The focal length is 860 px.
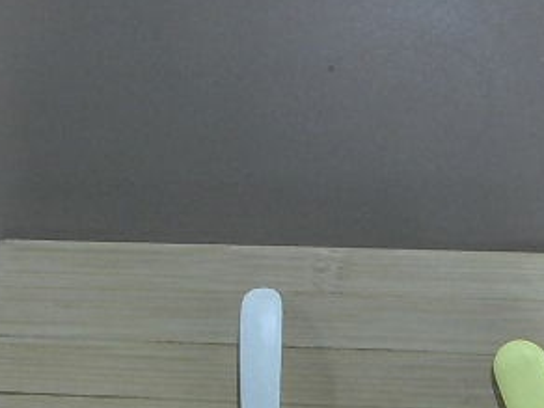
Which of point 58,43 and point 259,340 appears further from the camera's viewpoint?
point 58,43

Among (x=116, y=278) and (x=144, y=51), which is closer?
(x=116, y=278)

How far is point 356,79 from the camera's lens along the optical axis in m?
0.40

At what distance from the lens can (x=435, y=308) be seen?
35.7cm

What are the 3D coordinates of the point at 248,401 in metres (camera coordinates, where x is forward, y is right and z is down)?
(0.345, -0.009, 0.077)

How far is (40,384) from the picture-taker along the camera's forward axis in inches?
14.28

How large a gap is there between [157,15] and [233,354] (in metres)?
0.17

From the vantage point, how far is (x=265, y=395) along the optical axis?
0.34 meters

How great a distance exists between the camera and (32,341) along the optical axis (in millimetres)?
367

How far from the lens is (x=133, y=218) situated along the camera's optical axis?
0.39 meters

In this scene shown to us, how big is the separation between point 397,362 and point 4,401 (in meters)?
0.16

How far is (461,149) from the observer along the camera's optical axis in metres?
0.39

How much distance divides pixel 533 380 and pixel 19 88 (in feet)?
0.86

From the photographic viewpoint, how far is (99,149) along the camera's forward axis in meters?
0.40

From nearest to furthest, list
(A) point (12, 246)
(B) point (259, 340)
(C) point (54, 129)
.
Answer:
(B) point (259, 340), (A) point (12, 246), (C) point (54, 129)

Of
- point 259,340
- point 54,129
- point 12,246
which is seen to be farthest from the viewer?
point 54,129

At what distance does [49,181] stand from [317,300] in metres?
0.14

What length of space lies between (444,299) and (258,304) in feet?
0.25

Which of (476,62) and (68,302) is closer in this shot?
(68,302)

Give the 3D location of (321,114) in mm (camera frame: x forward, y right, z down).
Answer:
(396, 23, -41)

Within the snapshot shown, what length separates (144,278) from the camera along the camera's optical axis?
369 millimetres

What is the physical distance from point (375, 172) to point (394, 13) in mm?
79

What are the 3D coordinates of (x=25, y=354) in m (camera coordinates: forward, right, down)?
(0.366, -0.102, 0.062)
